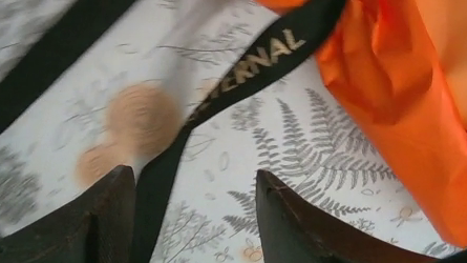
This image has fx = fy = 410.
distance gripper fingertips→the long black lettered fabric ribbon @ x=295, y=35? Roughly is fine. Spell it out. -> eight centimetres
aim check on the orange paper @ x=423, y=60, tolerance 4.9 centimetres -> no
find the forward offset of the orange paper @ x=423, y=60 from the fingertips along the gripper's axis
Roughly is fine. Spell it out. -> six centimetres
